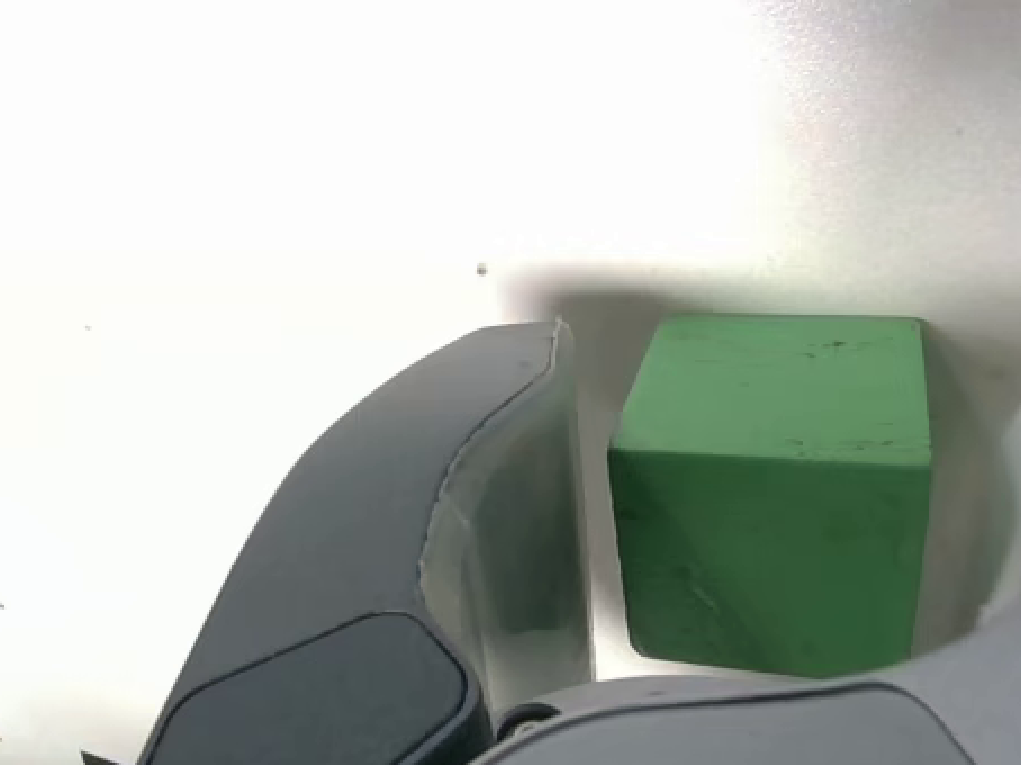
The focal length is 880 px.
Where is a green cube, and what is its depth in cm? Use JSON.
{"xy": [772, 444], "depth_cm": 10.9}
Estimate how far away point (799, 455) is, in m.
0.11
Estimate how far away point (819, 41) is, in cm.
11.6
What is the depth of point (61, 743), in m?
0.30
